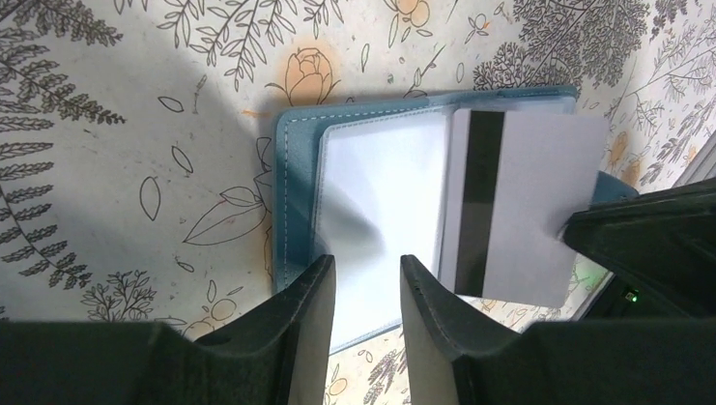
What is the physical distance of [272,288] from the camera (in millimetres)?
148

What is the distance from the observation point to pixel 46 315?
111mm

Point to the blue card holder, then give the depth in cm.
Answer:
(296, 191), 13.6 cm

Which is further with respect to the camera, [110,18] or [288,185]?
[288,185]

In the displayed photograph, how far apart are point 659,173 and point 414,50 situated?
0.890 ft

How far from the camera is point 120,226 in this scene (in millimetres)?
113

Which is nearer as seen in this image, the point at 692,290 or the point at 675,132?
the point at 692,290

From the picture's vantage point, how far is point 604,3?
0.194 m

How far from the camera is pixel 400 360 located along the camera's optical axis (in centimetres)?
20.7

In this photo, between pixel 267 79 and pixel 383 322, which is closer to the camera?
pixel 267 79

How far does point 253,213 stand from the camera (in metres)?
0.133

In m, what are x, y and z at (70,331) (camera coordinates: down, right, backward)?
(0.010, -0.023, -0.034)

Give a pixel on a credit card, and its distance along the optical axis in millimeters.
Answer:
(532, 201), 164 millimeters

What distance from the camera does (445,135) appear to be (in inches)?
6.38

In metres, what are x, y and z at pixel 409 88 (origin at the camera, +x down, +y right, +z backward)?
(-0.041, 0.019, -0.149)

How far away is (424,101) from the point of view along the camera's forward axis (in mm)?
151

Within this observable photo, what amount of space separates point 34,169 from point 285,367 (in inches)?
3.14

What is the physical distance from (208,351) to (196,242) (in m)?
0.092

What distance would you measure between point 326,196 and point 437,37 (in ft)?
0.228
